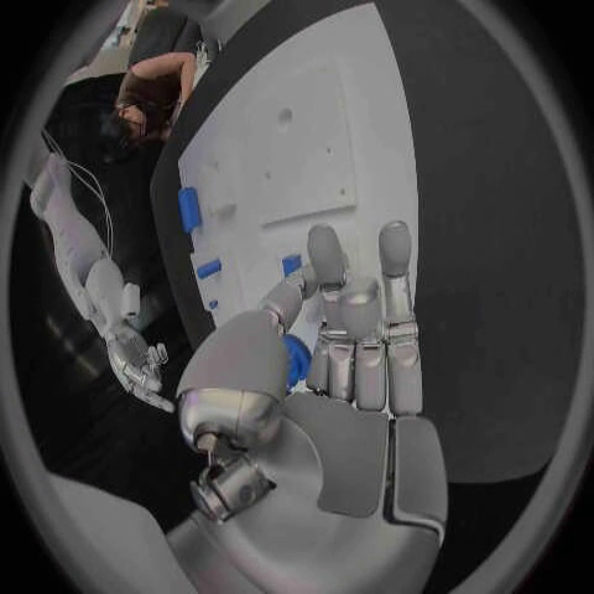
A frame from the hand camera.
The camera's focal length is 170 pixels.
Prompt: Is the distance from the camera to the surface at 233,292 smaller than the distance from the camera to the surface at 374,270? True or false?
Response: false

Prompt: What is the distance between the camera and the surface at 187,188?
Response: Looks like 21.9 cm.

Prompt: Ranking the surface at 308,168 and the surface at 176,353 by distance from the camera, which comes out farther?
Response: That would be the surface at 176,353.

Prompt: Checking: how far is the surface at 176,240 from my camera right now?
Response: I'd estimate 36.2 cm.

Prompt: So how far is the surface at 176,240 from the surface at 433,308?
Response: ~52.0 cm

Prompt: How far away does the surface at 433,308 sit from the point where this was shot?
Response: Roughly 12.0 cm from the viewpoint.

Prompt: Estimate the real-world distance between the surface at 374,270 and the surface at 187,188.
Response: ~29.2 cm

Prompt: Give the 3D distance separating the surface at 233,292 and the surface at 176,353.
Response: Just about 105.5 cm.

